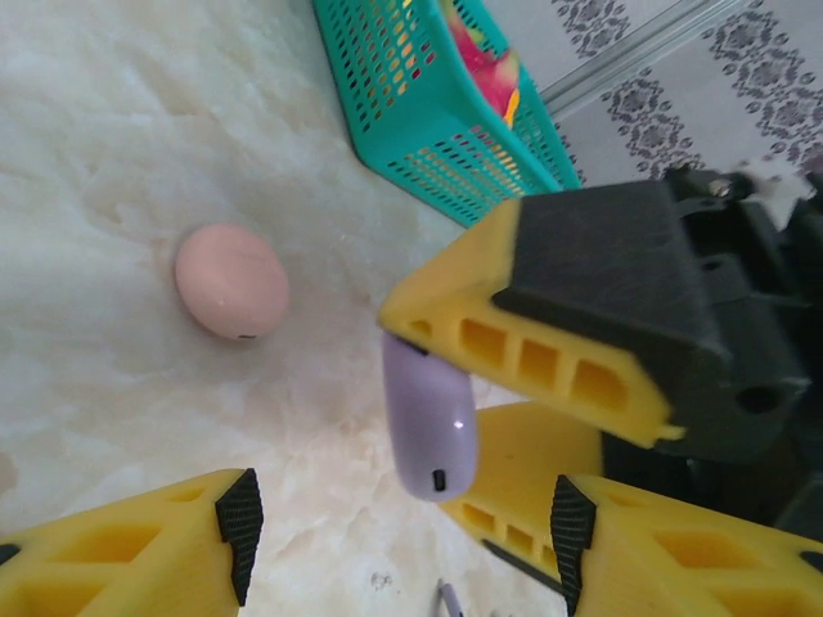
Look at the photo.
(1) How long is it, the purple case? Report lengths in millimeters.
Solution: 35 mm
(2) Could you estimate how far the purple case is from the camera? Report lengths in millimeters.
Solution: 110 mm
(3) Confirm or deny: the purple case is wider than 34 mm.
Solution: no
